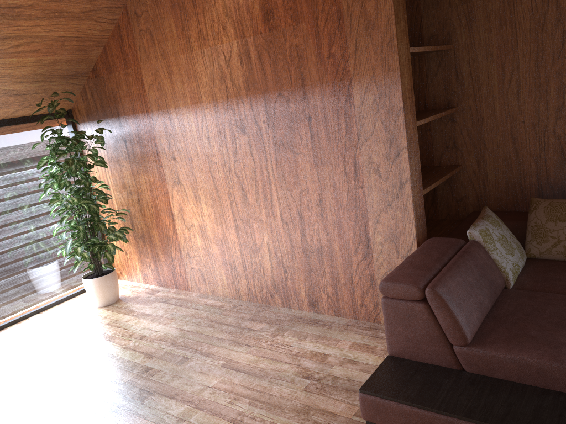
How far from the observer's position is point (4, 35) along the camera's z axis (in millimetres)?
3027

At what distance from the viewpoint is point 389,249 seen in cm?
275

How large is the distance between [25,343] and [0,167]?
4.46 ft

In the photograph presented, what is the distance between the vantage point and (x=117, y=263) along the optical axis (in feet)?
14.6

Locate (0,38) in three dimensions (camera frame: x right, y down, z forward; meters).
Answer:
(-1.80, -1.09, 3.03)

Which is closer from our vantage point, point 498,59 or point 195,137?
point 498,59

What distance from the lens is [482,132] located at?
10.1 feet

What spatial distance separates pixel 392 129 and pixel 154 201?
83.5 inches

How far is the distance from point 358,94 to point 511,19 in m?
1.06

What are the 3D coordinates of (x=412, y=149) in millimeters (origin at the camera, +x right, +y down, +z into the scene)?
(631, -339, 2554)

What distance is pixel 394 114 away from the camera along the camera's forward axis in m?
2.50

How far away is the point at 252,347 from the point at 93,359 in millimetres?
1033

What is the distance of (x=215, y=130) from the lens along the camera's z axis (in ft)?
10.7

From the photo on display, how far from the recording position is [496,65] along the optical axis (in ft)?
9.61

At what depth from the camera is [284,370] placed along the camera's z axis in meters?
2.61

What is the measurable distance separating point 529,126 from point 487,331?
1451mm

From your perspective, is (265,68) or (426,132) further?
(426,132)

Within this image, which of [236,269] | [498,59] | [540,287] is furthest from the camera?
[236,269]

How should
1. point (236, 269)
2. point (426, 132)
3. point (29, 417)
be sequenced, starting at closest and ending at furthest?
point (29, 417), point (426, 132), point (236, 269)

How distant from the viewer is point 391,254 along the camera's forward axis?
108 inches

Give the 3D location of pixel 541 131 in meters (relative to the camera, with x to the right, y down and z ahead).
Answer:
(1.48, -0.49, 2.89)

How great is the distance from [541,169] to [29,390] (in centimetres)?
328

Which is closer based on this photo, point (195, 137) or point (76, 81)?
point (195, 137)
